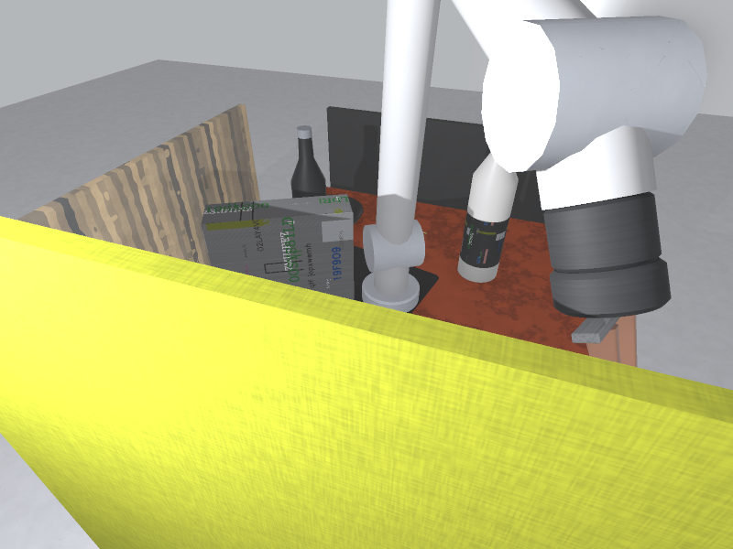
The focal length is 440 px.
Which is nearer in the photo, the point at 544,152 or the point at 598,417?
the point at 598,417

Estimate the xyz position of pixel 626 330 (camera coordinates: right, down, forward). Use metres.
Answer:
(0.193, 0.042, 0.331)

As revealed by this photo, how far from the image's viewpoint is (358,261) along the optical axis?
105.1 cm

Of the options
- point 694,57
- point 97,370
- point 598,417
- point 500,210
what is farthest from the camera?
point 500,210

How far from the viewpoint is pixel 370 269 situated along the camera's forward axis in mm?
862

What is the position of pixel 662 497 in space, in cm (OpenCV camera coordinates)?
(14.8, 11.2, 22.3)

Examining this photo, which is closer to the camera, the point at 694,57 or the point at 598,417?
the point at 598,417

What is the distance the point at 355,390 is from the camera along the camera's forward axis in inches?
10.12

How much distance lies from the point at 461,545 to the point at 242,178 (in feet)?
4.067

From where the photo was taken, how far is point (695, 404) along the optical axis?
0.191 metres

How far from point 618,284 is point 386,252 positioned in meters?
0.557

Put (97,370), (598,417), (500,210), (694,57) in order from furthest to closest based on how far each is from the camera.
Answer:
(500,210) → (97,370) → (694,57) → (598,417)

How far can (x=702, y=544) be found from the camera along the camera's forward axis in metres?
0.234

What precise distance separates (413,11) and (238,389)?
0.513 meters

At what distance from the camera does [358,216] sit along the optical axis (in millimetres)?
1168

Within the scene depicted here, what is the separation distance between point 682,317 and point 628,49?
2.177 metres

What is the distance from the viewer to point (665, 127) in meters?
0.276

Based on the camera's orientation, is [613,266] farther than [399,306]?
No

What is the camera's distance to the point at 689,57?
0.262 metres

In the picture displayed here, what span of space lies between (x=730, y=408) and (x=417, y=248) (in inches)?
25.70

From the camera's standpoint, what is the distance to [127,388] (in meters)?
0.359

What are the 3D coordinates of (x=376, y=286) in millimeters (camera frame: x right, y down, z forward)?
(20, 25, 908)

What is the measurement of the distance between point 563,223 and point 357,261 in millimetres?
773
